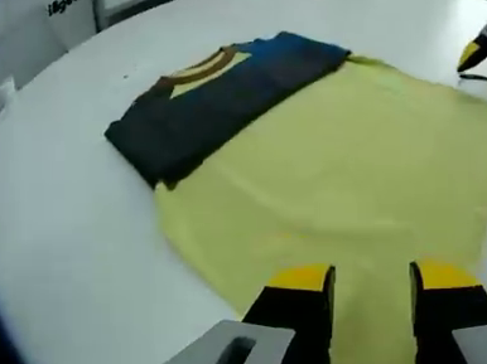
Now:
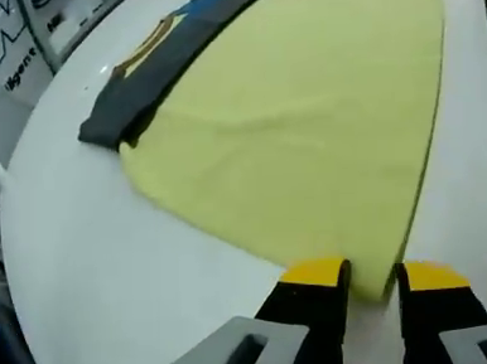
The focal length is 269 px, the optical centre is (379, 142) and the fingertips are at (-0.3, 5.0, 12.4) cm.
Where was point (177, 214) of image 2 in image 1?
[205, 279]
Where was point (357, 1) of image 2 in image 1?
[423, 117]
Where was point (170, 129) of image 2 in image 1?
[216, 191]
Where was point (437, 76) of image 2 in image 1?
[481, 231]
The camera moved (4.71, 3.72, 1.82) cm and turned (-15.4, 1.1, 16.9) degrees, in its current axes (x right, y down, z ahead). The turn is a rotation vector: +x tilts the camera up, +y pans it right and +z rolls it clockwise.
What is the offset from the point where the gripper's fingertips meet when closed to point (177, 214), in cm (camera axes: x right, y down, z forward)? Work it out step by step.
In image 1: (205, 279)
Lens distortion: too large to triangulate
Depth: about 13.6 cm
Right of the camera: about -13.5 cm
Down from the camera: about 4.8 cm
From the fingertips = (right, down, depth) - fingertips = (-13.5, 4.8, 13.6) - (-0.3, 5.0, 12.4) = (-13.2, -0.2, 1.2) cm
Is that point where the fingertips would close? no
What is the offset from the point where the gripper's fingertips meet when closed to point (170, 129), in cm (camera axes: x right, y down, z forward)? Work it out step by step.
In image 1: (216, 191)
Lens distortion: too large to triangulate
Depth: about 17.2 cm
Right of the camera: about -17.2 cm
Down from the camera: about -1.1 cm
From the fingertips = (right, down, depth) - fingertips = (-17.2, -1.1, 17.2) - (-0.3, 5.0, 12.4) = (-16.9, -6.1, 4.8) cm
Is that point where the fingertips would close? no
